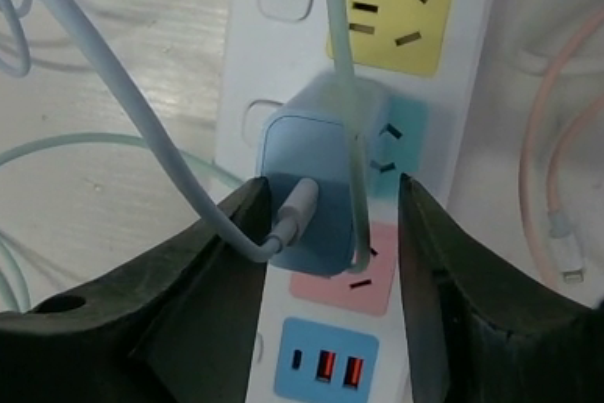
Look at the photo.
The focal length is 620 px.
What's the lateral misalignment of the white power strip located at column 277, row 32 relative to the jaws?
left by 0.02 m
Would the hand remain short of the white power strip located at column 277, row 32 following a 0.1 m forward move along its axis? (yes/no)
no
